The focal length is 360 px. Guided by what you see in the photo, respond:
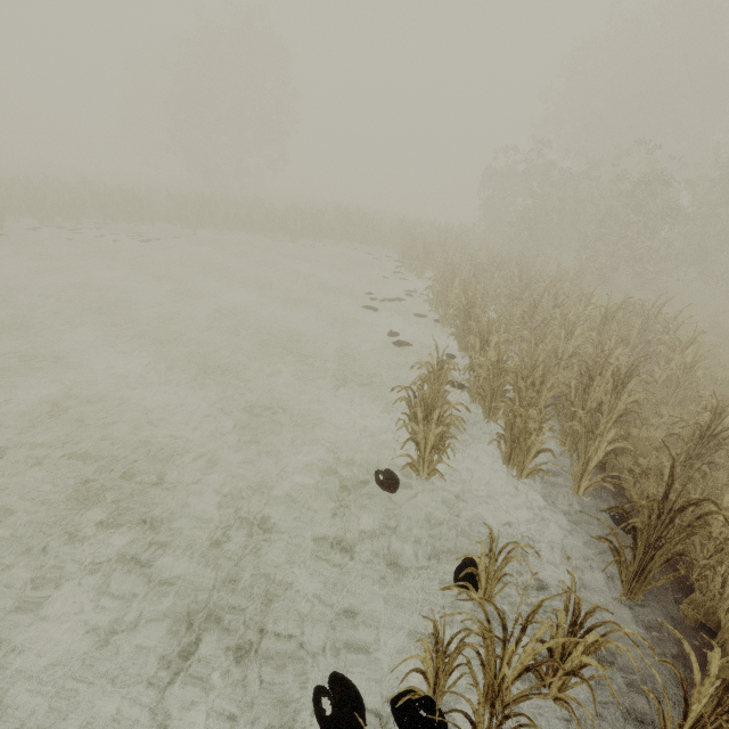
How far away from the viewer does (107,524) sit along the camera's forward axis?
489cm

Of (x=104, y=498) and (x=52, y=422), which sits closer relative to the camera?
(x=104, y=498)

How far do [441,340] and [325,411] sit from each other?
16.3 ft

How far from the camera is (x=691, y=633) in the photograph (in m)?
3.91

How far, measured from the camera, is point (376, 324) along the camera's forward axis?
11891 millimetres

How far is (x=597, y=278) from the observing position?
1688 cm

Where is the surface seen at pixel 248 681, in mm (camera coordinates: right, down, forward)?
(-1124, 3085, 3545)

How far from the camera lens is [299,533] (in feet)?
16.5

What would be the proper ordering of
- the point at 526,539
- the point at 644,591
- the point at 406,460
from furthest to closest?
the point at 406,460
the point at 526,539
the point at 644,591

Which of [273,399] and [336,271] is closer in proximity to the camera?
[273,399]

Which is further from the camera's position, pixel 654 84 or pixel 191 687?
pixel 654 84

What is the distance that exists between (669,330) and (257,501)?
969 cm

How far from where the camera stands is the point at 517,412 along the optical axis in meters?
5.48

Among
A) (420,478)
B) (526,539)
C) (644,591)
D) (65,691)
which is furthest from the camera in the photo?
(420,478)

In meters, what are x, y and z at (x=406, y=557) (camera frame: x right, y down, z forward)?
(0.54, 2.51, 4.73)

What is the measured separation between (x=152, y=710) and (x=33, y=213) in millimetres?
23014

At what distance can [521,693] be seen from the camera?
3018 mm

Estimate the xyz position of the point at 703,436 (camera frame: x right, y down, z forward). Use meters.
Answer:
(4.78, 1.02, 5.14)

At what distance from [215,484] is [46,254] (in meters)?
15.2

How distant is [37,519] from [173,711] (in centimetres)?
322

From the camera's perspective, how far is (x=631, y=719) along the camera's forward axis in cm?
329
